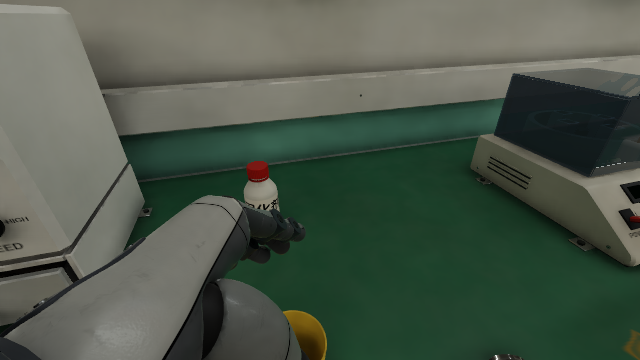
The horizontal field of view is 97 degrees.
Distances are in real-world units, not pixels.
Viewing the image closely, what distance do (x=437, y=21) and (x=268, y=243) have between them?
2.247ft

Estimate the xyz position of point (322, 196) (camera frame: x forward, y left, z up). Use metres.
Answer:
(0.576, -0.005, -0.033)

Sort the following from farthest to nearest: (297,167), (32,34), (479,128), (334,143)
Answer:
(479,128)
(334,143)
(297,167)
(32,34)

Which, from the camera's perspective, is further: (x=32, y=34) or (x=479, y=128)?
(x=479, y=128)

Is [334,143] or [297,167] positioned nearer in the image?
[297,167]

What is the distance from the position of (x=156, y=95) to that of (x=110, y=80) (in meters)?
0.105

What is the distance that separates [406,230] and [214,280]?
0.430 metres

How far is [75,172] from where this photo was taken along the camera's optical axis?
0.355m

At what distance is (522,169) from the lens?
21.11 inches

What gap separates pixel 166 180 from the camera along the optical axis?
639 millimetres

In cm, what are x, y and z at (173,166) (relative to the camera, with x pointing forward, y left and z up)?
(65.5, 33.5, 3.1)

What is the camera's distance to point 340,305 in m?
0.360

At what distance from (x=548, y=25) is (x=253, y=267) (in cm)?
93.4

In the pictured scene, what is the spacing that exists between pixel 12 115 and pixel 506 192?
743 millimetres

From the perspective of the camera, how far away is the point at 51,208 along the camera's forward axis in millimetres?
304

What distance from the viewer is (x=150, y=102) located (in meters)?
0.530

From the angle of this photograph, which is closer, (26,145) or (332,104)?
(26,145)

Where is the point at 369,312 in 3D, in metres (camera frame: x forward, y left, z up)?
(0.351, -0.061, -0.163)

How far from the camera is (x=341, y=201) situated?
56.0 centimetres

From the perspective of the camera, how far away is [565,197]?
0.469 metres

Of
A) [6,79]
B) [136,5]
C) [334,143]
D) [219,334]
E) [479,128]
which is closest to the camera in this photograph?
[219,334]

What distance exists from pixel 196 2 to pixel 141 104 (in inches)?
8.37

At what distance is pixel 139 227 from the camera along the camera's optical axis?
498mm
